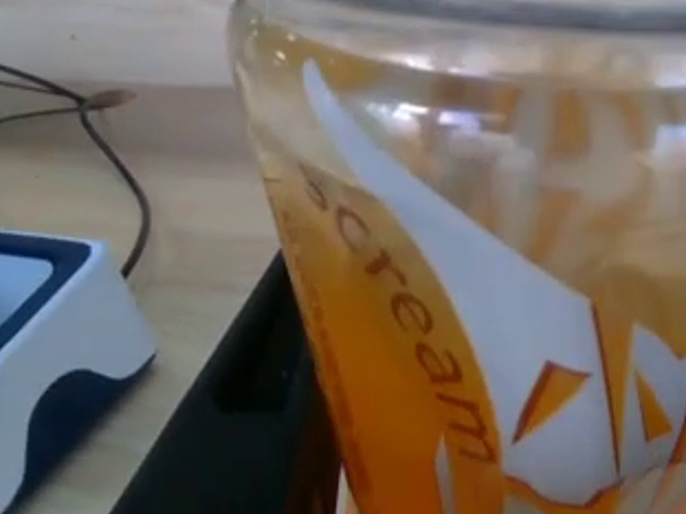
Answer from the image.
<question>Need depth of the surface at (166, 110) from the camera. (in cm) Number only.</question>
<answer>64.1</answer>
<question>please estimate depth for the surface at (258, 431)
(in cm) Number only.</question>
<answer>8.3</answer>
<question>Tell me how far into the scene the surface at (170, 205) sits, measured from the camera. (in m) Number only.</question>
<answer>0.502</answer>
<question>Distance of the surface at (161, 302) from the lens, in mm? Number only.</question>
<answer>411</answer>
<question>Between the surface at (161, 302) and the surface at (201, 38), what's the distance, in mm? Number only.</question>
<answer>323</answer>
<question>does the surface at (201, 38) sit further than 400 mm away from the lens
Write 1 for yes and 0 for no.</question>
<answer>1</answer>
